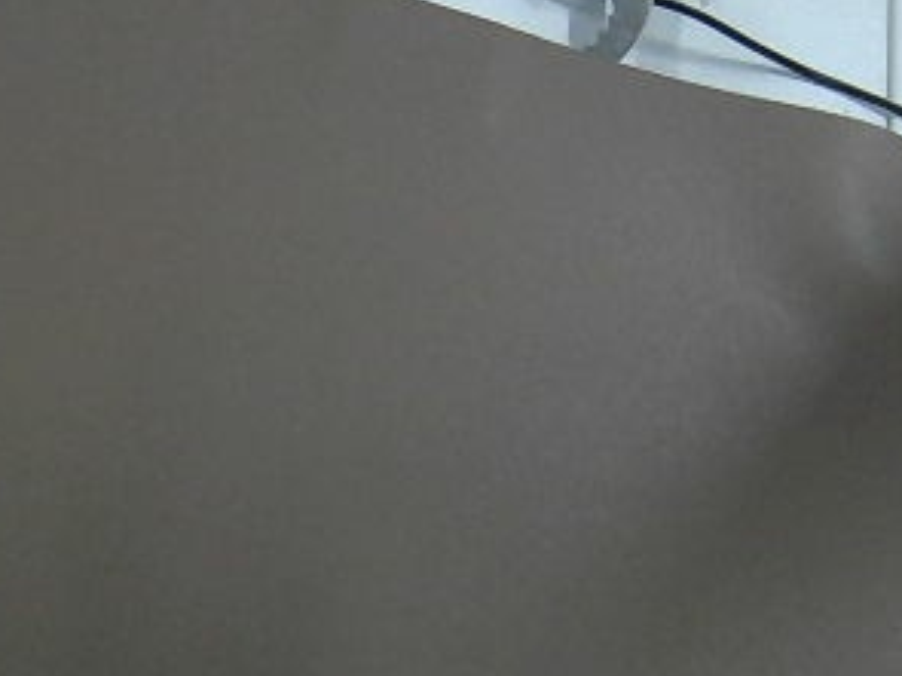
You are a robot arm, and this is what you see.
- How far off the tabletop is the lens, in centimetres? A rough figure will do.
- 30 cm.
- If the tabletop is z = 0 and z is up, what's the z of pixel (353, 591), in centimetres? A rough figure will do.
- 0 cm.
